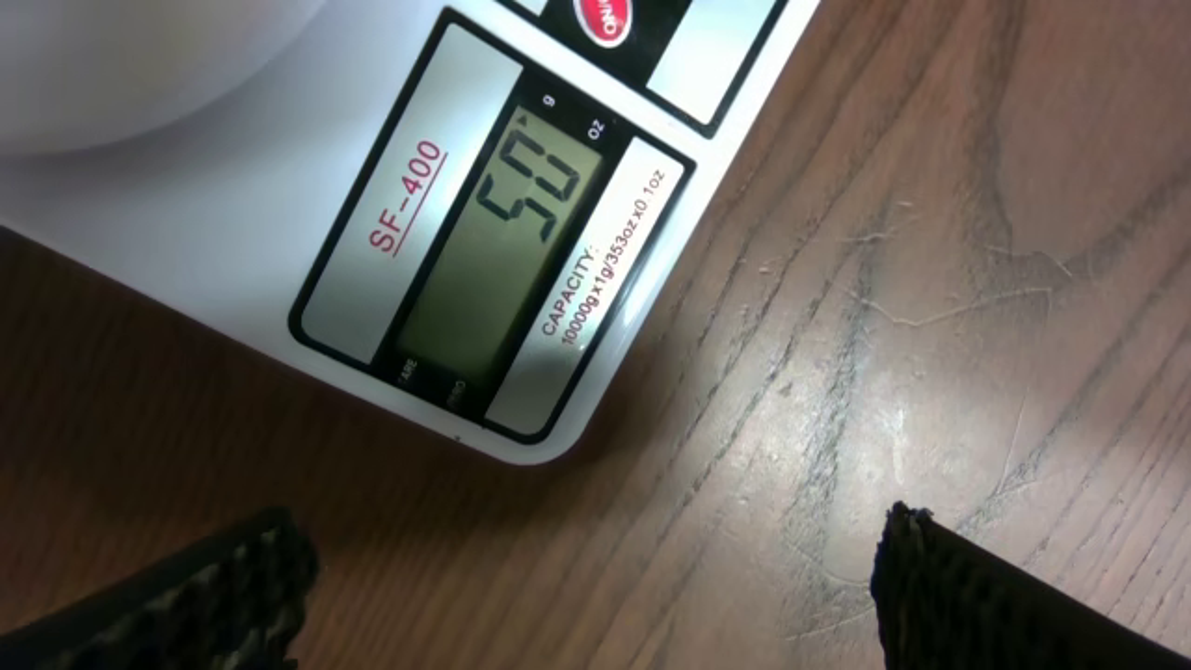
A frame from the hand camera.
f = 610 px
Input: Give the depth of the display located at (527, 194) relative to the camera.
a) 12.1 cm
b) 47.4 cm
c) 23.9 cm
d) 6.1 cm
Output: a
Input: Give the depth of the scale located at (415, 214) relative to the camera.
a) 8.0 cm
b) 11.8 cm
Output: b
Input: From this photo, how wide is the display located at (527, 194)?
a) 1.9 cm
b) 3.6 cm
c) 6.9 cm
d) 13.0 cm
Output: a
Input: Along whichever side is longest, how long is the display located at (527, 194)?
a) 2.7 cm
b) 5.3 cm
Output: b
